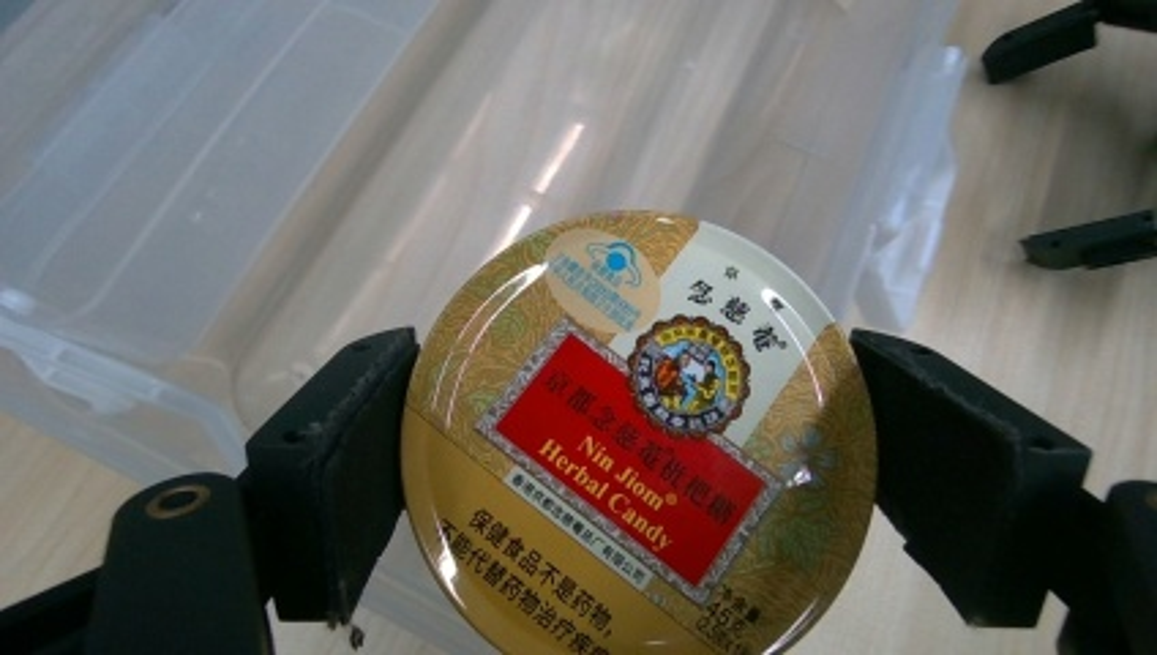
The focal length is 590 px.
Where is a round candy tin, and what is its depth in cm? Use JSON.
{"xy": [639, 440], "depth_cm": 8.2}
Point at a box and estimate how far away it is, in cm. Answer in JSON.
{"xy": [279, 159], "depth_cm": 26.5}
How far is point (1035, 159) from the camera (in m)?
0.273
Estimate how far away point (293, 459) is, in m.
0.064
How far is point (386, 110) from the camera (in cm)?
27.4
